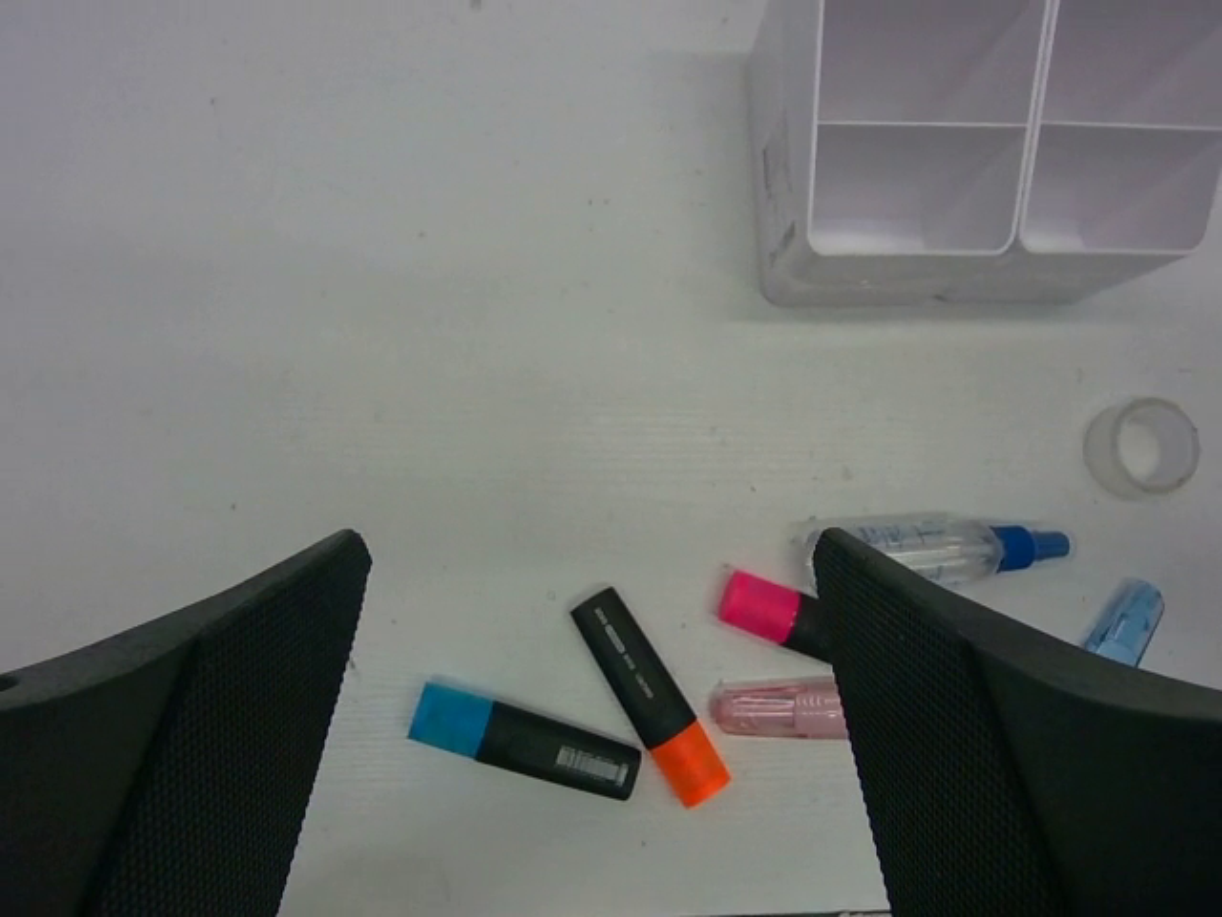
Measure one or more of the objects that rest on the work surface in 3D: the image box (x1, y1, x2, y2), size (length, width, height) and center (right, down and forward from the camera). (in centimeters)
clear tape roll: [1085, 397, 1199, 499], [5.8, 5.1, 1.7], [27.7, -0.6, 38.2] cm

